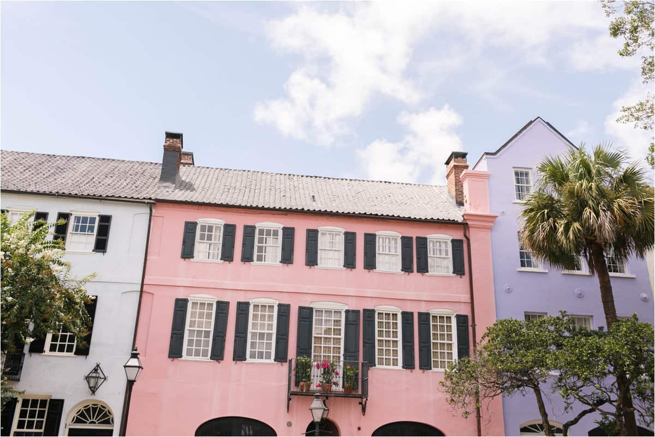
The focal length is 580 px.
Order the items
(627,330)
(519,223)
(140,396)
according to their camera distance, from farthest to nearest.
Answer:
1. (519,223)
2. (140,396)
3. (627,330)

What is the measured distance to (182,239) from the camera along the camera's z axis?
1966 centimetres

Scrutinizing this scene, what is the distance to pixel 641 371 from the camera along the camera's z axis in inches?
559

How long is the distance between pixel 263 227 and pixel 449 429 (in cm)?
902

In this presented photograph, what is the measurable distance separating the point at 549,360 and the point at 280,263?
8998mm

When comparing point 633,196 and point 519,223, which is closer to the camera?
point 633,196

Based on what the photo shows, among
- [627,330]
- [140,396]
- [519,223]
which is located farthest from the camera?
[519,223]

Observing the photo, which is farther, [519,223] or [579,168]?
[519,223]

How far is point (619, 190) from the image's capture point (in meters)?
16.0

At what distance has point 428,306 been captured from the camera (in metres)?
19.8

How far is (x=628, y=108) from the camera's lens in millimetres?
13219

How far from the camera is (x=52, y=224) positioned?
18047 millimetres

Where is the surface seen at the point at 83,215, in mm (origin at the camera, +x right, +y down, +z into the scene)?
(-8202, -92, 19547)

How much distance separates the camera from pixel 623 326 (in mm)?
14781

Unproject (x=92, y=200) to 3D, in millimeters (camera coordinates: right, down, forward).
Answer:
(-7972, -611, 19703)

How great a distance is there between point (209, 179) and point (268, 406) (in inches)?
351

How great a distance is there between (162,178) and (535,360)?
1407 cm

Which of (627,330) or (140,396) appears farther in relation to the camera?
(140,396)

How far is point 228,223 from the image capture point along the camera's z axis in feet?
65.9

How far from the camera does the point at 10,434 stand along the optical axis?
16.9m

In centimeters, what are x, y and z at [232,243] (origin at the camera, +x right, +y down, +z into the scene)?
(-323, 84, 1980)

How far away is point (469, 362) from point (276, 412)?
6.10 meters

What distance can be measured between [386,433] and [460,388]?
10.4ft
